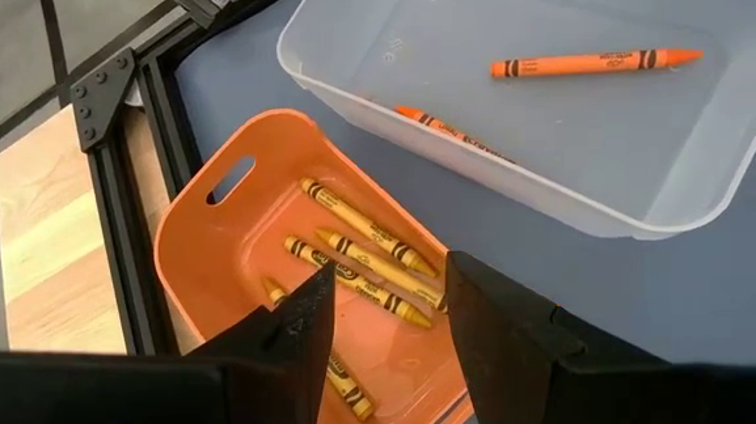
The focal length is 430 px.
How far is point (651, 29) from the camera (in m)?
0.21
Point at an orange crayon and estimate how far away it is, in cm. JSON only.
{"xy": [658, 58], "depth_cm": 20.1}
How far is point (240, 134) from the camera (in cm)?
20.8
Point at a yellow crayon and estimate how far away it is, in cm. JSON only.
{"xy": [315, 189], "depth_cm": 24.4}
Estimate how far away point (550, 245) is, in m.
0.20
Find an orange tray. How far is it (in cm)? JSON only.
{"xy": [222, 238], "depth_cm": 24.1}
